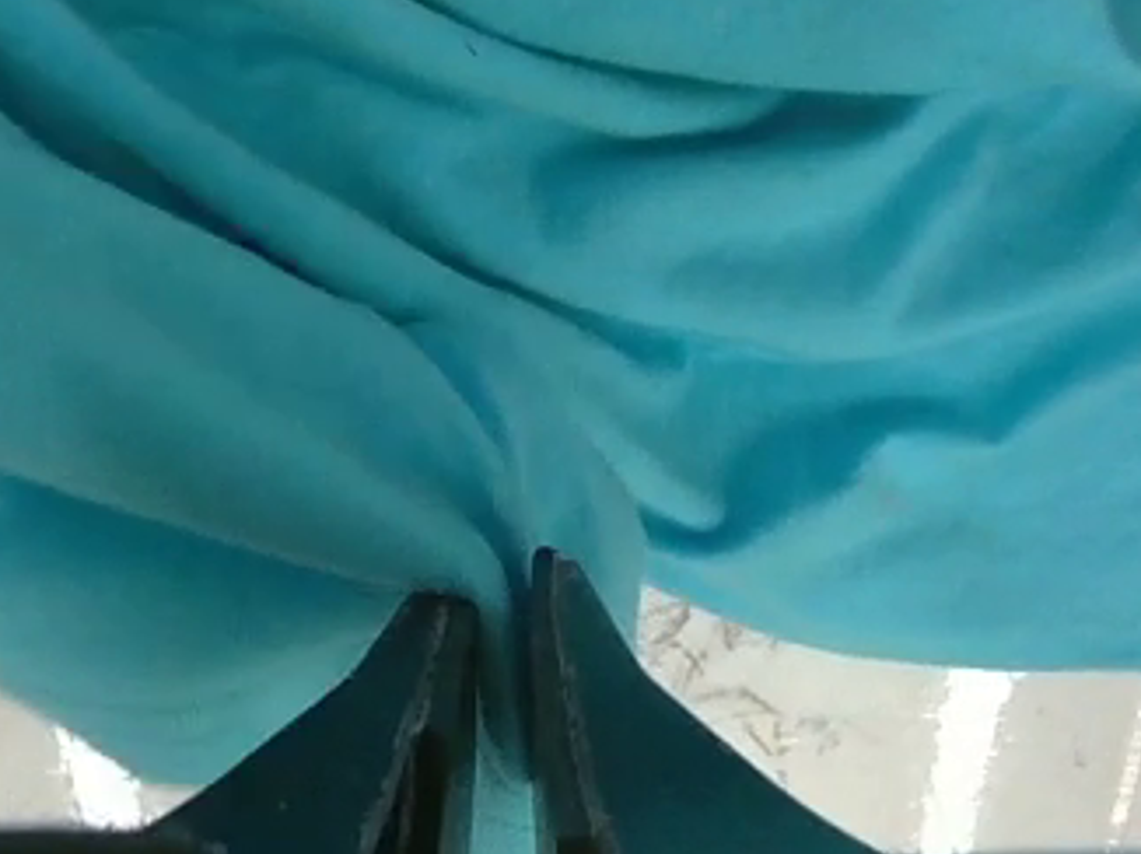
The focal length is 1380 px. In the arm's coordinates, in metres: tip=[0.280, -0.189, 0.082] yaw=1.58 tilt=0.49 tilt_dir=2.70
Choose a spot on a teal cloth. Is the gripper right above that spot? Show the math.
Teal cloth: pixel (187, 120)
Spot straight below the gripper: (498, 596)
Offset right in the image ≈ -0.028 m
Offset up in the image ≈ 0.046 m
Image right, in the arm's axes = (cos(yaw), sin(yaw)) = (cos(1.58), sin(1.58)) = (-0.009, 1.000)
Image up, in the arm's axes = (-sin(yaw), cos(yaw)) = (-1.000, -0.009)
Move = offset right × image right + offset up × image up = -0.028 × (-0.009, 1.000) + 0.046 × (-1.000, -0.009) = (-0.046, -0.028) m
New position = tip + move = (0.280, -0.189) + (-0.046, -0.028) = (0.234, -0.217) m
Distance to move = √((-0.046)² + (-0.028)²) = 0.054 m
Lined up (within 0.02 m)? 0.054 ≥ 0.02, so no
